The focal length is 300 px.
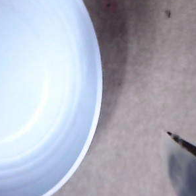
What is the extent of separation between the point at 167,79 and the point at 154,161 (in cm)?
5.7

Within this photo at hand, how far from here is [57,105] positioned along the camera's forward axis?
0.213m

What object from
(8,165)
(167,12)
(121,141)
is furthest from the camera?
(8,165)

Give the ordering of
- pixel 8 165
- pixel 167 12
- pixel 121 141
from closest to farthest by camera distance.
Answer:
pixel 167 12 → pixel 121 141 → pixel 8 165

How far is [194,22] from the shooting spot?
0.184 metres

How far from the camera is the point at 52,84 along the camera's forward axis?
0.210m

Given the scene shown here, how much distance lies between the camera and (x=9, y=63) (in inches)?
8.42

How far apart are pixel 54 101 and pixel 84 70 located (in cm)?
3.2

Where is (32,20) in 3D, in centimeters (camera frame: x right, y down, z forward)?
(-4.6, -5.5, 20.3)

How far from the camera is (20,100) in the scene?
21.8cm

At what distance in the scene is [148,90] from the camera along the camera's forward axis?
198 millimetres

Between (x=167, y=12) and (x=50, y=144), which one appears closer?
(x=167, y=12)

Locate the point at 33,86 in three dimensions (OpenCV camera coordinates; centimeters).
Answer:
(-4.7, -0.8, 21.4)

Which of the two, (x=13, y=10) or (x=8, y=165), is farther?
(x=8, y=165)

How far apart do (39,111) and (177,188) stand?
120 millimetres

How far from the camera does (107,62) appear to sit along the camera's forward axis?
0.199 m

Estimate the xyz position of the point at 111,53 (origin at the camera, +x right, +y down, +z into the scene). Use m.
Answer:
(0.009, -0.029, 0.198)

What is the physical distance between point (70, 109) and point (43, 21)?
65 mm

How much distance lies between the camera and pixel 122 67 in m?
0.198

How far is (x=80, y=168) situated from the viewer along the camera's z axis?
0.724 ft

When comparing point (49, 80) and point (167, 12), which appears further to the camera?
point (49, 80)

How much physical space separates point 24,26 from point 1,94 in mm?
54
